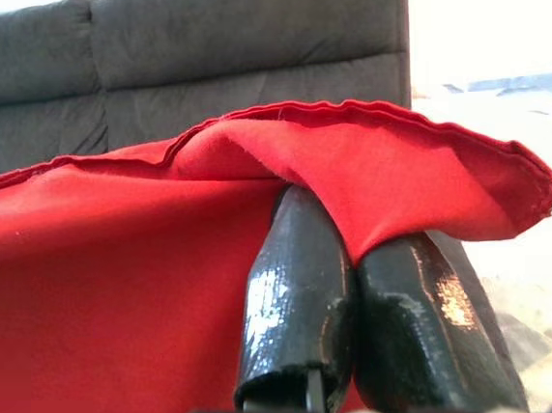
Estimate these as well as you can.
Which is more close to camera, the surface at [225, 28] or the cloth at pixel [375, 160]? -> The cloth at pixel [375, 160].
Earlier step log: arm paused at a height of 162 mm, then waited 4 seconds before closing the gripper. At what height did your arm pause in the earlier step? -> 162 mm
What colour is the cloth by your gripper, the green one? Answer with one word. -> Red
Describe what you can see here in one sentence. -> Two shiny black gripper fingers are at a piece of red fabric, with a dark grey cushioned surface like a sofa back behind it and a bright area to the right.
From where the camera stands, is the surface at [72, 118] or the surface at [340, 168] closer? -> The surface at [340, 168].
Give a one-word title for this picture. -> Fabric
